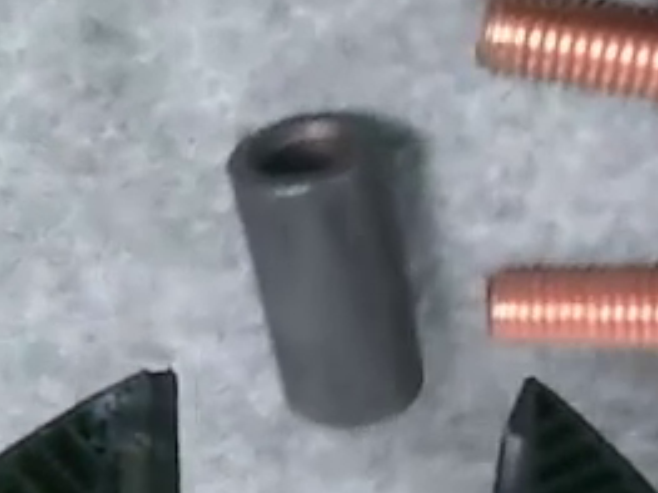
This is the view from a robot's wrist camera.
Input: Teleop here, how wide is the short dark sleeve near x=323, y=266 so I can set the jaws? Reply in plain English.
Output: A gripper closing on the short dark sleeve near x=323, y=266 needs an opening of about 0.019 m.
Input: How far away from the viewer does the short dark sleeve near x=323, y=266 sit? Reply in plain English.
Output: The short dark sleeve near x=323, y=266 appears at a camera distance of 0.133 m.
